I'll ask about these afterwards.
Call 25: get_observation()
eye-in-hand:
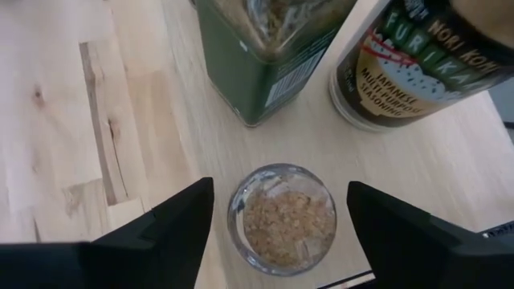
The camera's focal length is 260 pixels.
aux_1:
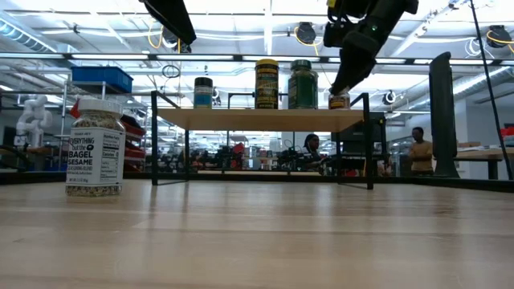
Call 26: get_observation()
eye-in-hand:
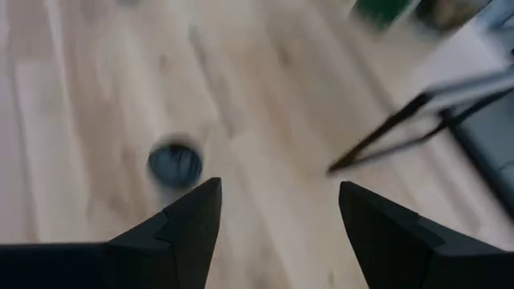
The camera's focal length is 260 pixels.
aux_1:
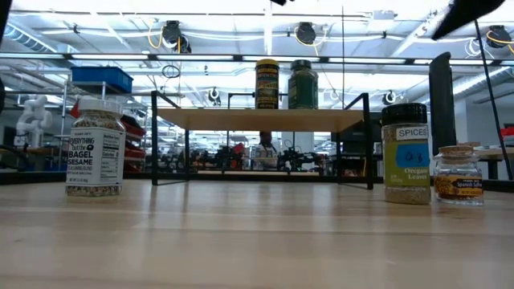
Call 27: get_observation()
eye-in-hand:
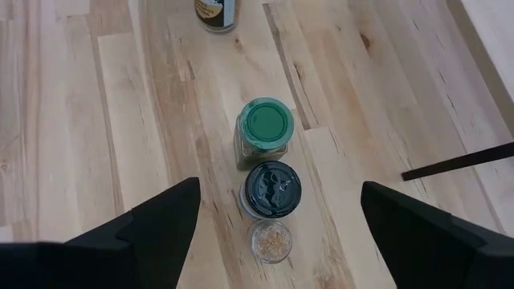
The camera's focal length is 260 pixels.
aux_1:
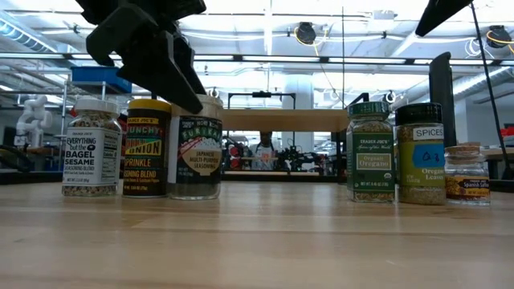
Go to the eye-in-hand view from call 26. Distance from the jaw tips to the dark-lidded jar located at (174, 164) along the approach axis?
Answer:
95 millimeters
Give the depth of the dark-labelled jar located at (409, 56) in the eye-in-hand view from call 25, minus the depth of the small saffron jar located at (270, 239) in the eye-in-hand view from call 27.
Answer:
-139 millimeters
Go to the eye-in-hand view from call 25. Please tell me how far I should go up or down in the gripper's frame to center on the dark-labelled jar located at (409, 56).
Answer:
up: 53 millimeters
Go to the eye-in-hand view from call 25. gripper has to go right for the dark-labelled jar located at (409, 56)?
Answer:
yep
